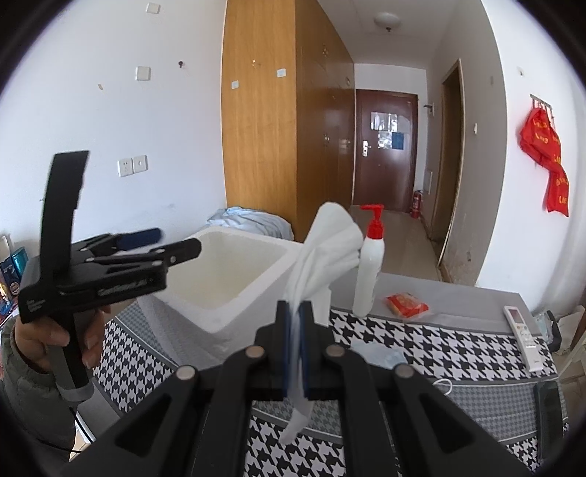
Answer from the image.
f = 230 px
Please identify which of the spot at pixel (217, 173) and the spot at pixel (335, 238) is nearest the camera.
The spot at pixel (335, 238) is closest.
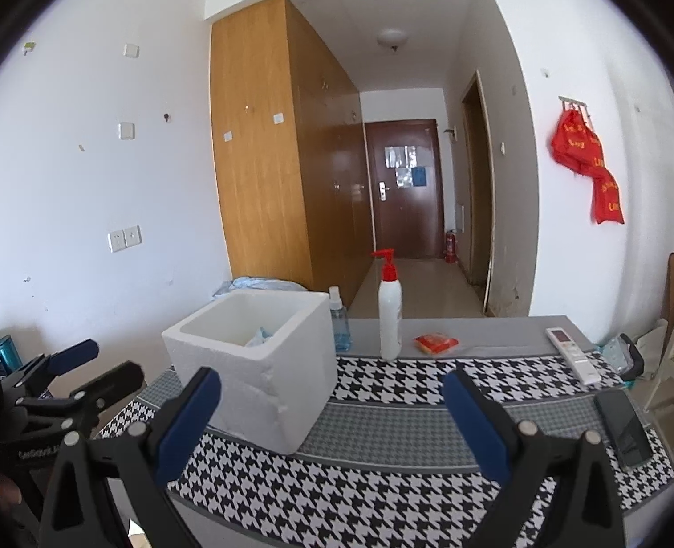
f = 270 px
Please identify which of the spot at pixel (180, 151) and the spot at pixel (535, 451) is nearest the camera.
The spot at pixel (535, 451) is closest.
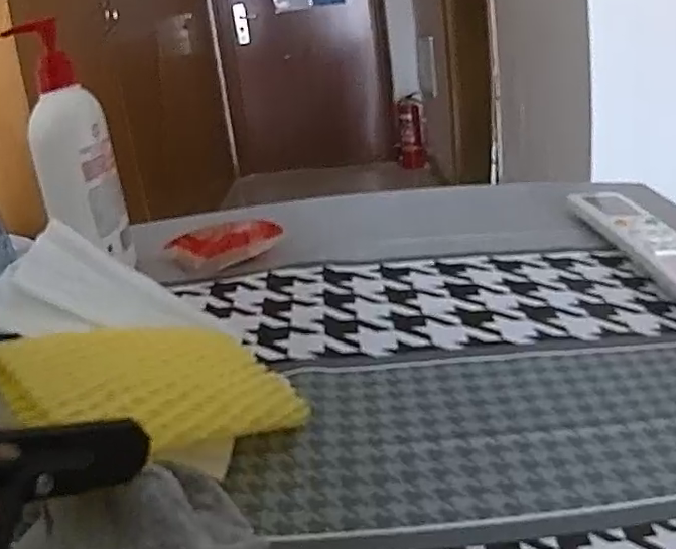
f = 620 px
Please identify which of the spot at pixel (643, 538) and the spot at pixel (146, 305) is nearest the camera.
The spot at pixel (643, 538) is closest.
